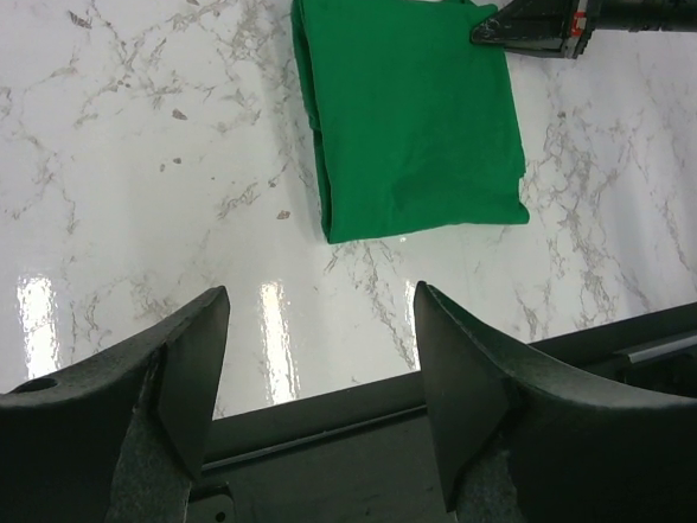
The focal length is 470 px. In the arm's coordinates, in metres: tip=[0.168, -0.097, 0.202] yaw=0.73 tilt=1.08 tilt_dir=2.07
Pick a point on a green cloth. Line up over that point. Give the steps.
Green cloth: pixel (410, 107)
Where the gripper would land: (211, 306)
Error right in the picture ≈ 0.156 m
Error up in the picture ≈ 0.167 m
Picture right, in the arm's axes = (cos(yaw), sin(yaw)) = (cos(0.73), sin(0.73)) = (0.745, 0.667)
Picture up, in the arm's axes = (-sin(yaw), cos(yaw)) = (-0.667, 0.745)
Move = error right × picture right + error up × picture up = 0.156 × (0.745, 0.667) + 0.167 × (-0.667, 0.745) = (0.005, 0.228) m
Goal = tip + move = (0.168, -0.097) + (0.005, 0.228) = (0.173, 0.131) m
Distance to move = √(0.005² + 0.228²) = 0.228 m
Lined up before the move (within 0.02 m)? 0.228 ≥ 0.02, so no
